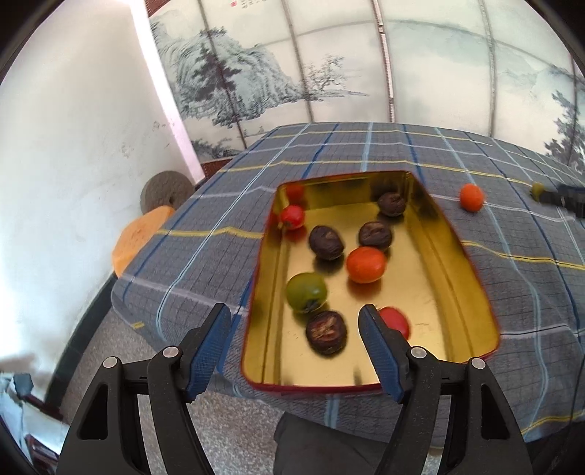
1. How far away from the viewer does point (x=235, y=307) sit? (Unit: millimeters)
218
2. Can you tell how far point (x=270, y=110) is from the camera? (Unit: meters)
1.159
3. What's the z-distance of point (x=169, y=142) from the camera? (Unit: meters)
1.409
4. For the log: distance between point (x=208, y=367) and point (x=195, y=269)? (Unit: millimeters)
214
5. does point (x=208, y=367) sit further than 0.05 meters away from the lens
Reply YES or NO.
YES
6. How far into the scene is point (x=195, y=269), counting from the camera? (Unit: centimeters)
26.8
